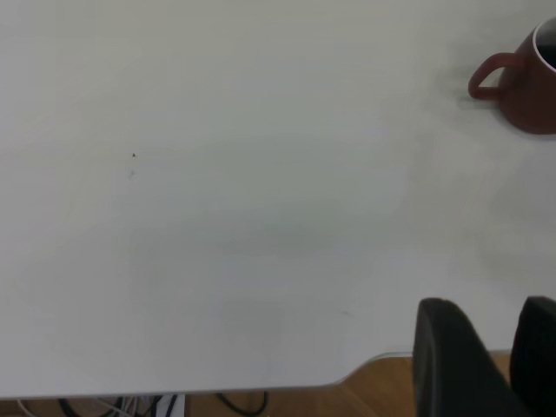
camera to the spot at (x=89, y=290) distance pls
Measure in mm. No need to be exact. Reply in plain English.

Along the camera's viewing axis, the spot at (x=89, y=290) is 494mm out.

Tell me the distance from the viewpoint to the spot at (x=218, y=94). Measure in mm. No need to be exact. Reply in plain English.

The spot at (x=218, y=94) is at a depth of 589mm.

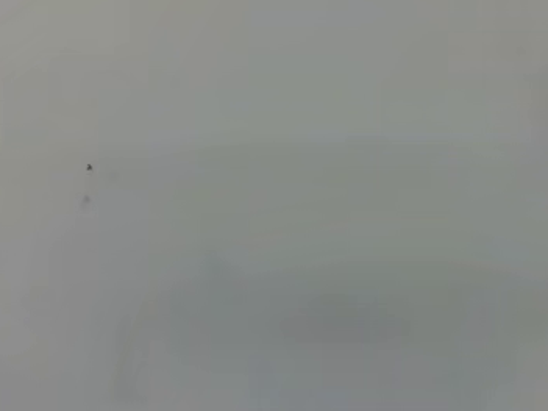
camera to the spot at (x=278, y=364) distance pls
Measure in mm. No need to be exact. Reply in plain English.

Along the camera's viewing axis, the spot at (x=278, y=364) is 500mm out.

Tell me the distance from the viewpoint to the spot at (x=523, y=407). Measure in mm. No need to be exact. Reply in plain English.

The spot at (x=523, y=407) is at a depth of 475mm.

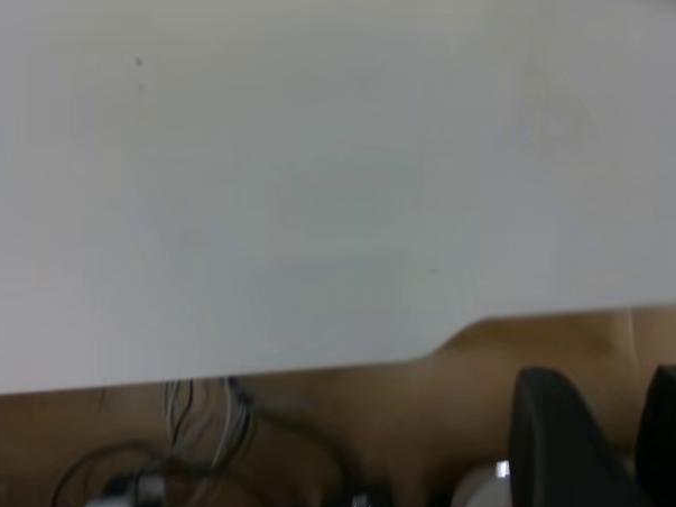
camera to the spot at (x=287, y=58) distance pls
Measure in mm. No need to be exact. Reply in plain English.

Along the camera's viewing axis, the spot at (x=287, y=58) is 518mm out.

Tell me the distance from the viewpoint to the spot at (x=8, y=128). Measure in mm. No need to be exact. Reply in plain English.

The spot at (x=8, y=128) is at a depth of 523mm.

